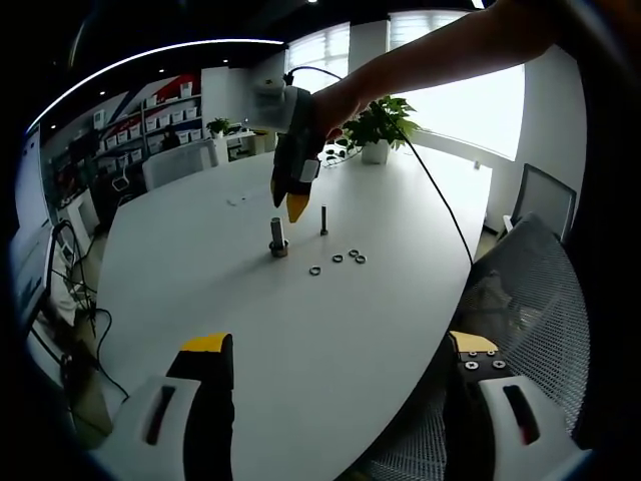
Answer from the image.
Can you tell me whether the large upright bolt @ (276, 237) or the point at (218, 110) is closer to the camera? large upright bolt @ (276, 237)
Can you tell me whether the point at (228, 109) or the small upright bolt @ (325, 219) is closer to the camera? small upright bolt @ (325, 219)
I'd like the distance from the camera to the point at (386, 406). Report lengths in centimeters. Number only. 17.1
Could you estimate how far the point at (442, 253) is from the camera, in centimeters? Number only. 39.3
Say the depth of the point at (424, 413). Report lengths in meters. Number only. 0.158
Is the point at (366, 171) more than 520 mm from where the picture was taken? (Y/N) Y
